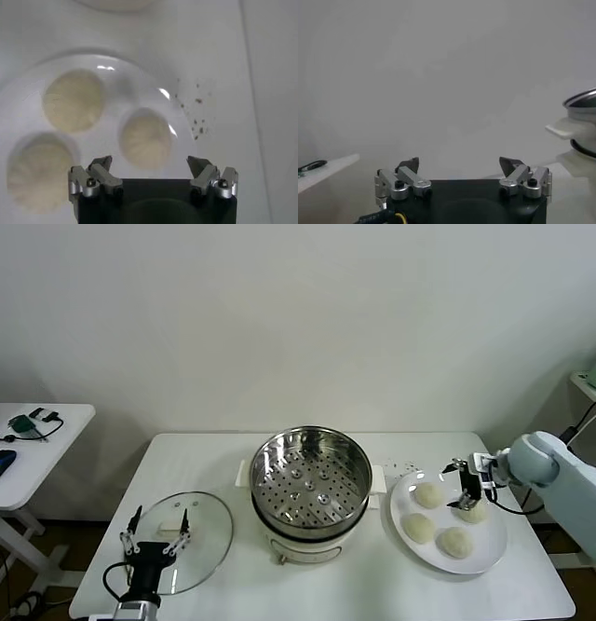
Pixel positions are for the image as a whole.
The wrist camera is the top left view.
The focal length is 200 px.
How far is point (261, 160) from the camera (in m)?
0.392
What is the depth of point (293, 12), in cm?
45.4
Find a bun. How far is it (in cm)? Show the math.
Location: (145, 140)
Opposite edges: (145, 115), (145, 169)
Apparent size = 169 - 115 = 54 px
True size ≈ 8.4 cm
Depth = focal length * true size / apparent size = 200 * 8.4 / 54 = 31.1 cm
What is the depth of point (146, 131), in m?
0.318
